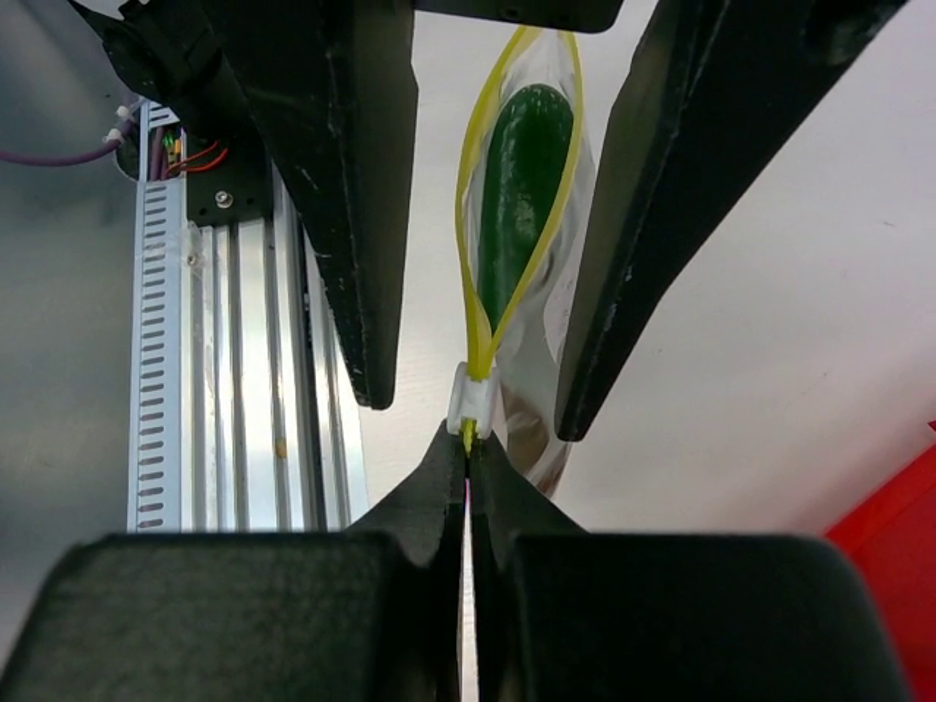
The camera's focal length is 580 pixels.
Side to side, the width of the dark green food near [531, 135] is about 0.016 meters.
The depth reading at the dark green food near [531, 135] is 0.143 meters.
